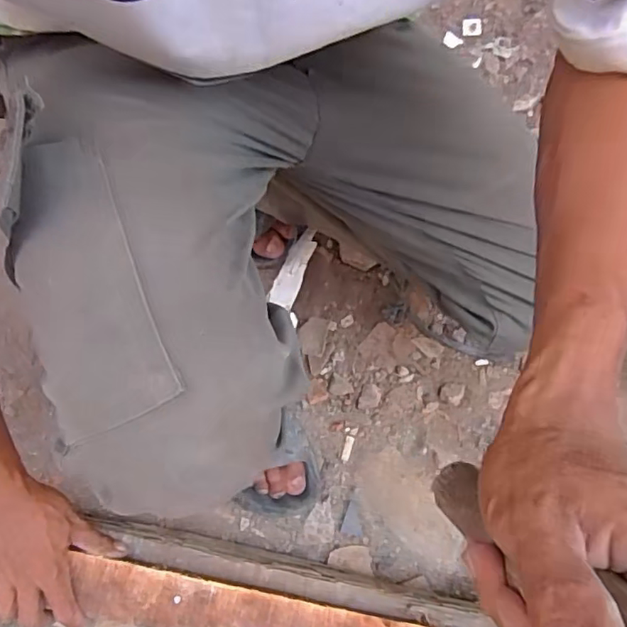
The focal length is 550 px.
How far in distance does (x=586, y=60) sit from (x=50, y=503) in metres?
0.505

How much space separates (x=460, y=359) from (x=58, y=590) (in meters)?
0.545

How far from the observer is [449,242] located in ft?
1.750

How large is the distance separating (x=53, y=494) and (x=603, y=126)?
0.494 m

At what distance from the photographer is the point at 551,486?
0.630ft

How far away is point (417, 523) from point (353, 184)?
0.411 metres

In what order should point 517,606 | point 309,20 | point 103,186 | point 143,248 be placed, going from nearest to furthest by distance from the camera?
1. point 517,606
2. point 143,248
3. point 103,186
4. point 309,20

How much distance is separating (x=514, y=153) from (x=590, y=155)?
0.742 ft

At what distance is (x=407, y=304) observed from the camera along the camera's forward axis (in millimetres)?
756

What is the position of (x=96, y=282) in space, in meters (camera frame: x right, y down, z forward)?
(-0.088, -0.011, 0.220)

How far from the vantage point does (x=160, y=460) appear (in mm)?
207

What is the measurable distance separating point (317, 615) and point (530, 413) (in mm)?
375

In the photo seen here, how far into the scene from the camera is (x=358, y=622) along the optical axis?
50.4 centimetres

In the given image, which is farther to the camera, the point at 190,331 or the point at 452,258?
the point at 452,258

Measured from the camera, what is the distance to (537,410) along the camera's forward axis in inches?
9.16

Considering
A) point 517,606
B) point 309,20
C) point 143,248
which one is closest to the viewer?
point 517,606

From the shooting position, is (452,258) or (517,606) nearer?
(517,606)

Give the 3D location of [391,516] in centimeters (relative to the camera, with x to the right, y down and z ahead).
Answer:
(9.6, 25.5, 66.4)

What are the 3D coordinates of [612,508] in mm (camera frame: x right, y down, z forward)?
(98, 65, 181)

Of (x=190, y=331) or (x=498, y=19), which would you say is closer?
(x=190, y=331)

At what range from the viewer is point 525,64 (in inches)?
34.93

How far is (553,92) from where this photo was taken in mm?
342

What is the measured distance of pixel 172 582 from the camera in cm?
49.6
